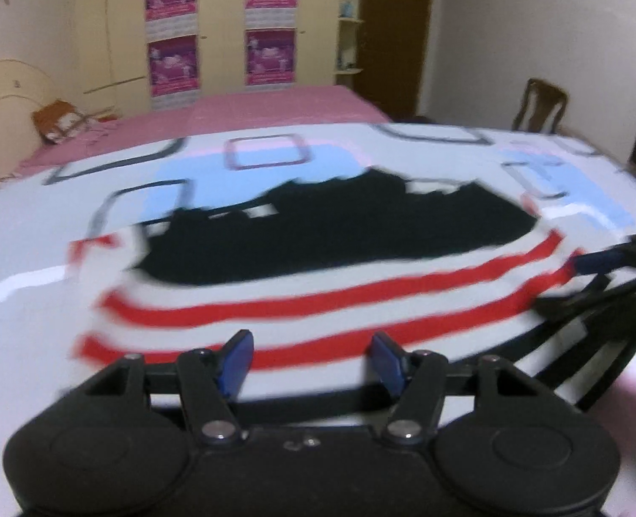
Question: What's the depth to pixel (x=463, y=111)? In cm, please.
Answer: 276.2 cm

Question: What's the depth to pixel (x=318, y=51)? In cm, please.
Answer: 224.1 cm

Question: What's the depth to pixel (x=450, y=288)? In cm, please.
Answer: 21.3 cm

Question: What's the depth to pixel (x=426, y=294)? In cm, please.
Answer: 20.7 cm

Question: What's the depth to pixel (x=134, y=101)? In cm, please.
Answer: 198.5 cm

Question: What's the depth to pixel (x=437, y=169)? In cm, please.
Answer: 41.3 cm

